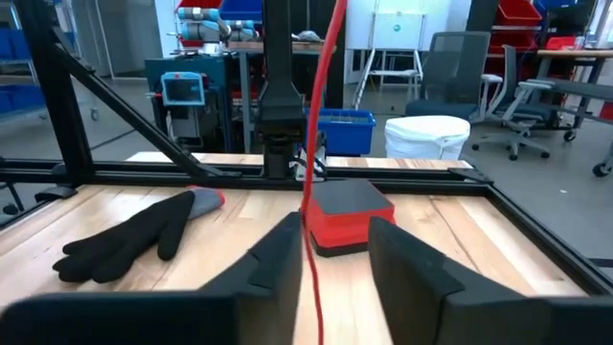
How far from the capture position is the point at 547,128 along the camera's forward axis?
3.46m

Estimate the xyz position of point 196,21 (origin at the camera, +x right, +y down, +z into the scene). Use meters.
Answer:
(-0.767, -1.051, 2.120)

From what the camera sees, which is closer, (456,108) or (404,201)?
(404,201)

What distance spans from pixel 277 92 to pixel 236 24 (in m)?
2.67

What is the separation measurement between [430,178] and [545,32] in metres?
3.97

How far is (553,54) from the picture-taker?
122.24 inches

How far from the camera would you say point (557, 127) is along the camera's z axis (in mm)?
3415

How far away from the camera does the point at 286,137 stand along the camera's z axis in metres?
0.52

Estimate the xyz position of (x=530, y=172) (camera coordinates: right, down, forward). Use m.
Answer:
(1.883, -0.018, 2.603)

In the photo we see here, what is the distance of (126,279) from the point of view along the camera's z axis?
337 mm

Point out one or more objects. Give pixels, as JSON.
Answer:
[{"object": "thin red-orange cord", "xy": [312, 123]}]

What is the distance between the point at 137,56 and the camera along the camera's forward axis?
5.28 metres

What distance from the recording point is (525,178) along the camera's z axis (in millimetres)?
2473

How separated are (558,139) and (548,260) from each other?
4.06m

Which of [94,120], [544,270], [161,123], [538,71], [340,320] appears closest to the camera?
[340,320]

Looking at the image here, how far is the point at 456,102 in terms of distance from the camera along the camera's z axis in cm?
261.7

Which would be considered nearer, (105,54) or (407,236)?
(407,236)

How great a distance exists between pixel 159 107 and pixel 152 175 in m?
2.03
